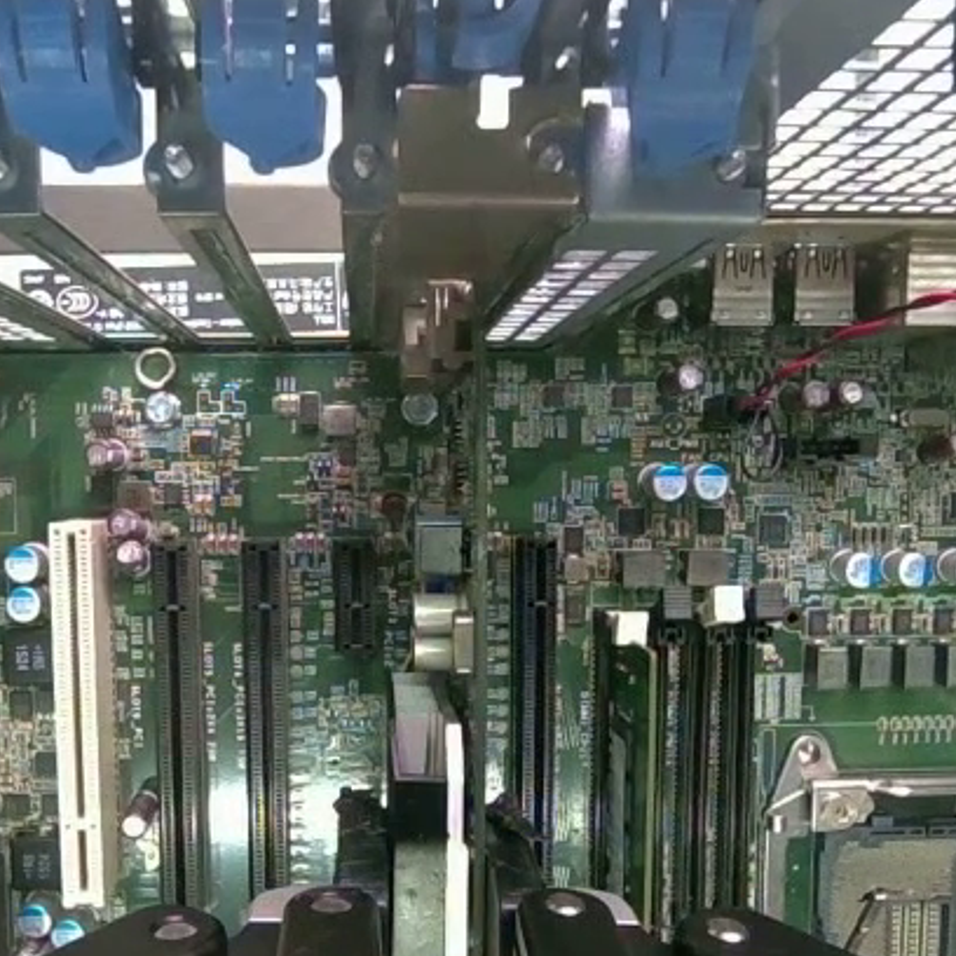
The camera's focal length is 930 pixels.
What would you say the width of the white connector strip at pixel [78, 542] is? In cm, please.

1.2 centimetres

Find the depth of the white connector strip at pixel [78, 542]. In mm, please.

199 millimetres

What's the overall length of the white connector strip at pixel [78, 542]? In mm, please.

85 millimetres

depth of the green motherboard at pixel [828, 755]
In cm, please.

21.9 centimetres

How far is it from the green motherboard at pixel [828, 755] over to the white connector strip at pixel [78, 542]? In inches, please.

7.1 inches

